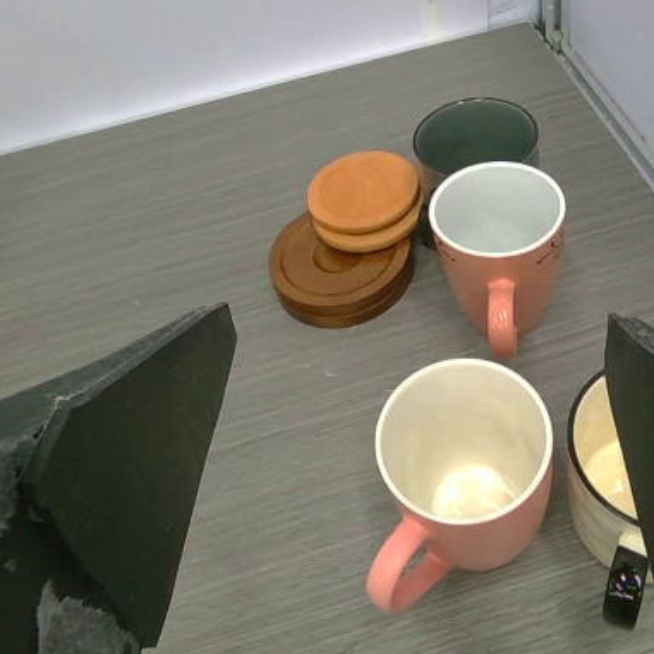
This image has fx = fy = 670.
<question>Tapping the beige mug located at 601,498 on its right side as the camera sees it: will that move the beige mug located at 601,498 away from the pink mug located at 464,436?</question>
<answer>no</answer>
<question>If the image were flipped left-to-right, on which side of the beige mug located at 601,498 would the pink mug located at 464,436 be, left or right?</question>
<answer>right</answer>
